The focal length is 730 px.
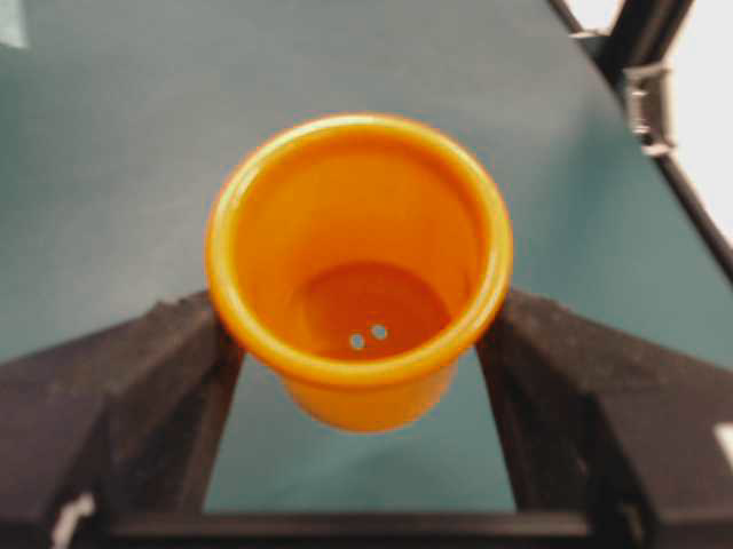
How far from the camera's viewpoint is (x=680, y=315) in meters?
0.24

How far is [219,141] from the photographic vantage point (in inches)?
10.80

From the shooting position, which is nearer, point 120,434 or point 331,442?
point 120,434

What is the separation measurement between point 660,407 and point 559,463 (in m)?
0.04

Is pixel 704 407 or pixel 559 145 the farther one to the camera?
pixel 559 145

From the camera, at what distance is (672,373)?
0.326 ft

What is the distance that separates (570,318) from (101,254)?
0.17 m

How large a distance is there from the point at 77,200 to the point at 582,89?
20.1 cm

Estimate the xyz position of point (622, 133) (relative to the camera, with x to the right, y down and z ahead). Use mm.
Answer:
(105, -53, 285)

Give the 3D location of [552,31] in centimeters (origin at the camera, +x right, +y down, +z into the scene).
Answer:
(8.6, -10.3, 31.4)

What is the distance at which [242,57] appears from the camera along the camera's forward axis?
0.983 ft

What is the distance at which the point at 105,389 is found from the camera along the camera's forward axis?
0.10 metres

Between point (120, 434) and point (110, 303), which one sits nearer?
point (120, 434)

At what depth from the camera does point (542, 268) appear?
0.25 m

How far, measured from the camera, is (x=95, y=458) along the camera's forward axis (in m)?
0.09

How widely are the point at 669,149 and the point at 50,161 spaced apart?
23.7 centimetres

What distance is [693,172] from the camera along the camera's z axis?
0.940ft

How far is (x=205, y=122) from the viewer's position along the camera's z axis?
27.9 cm

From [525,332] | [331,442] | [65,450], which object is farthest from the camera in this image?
[331,442]

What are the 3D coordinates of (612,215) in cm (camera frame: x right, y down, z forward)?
(9.3, -1.9, 26.3)

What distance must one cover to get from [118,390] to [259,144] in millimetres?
187

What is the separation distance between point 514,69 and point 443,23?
39 millimetres

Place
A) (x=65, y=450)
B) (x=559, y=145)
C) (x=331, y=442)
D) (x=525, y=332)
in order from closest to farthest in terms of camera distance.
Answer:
1. (x=65, y=450)
2. (x=525, y=332)
3. (x=331, y=442)
4. (x=559, y=145)
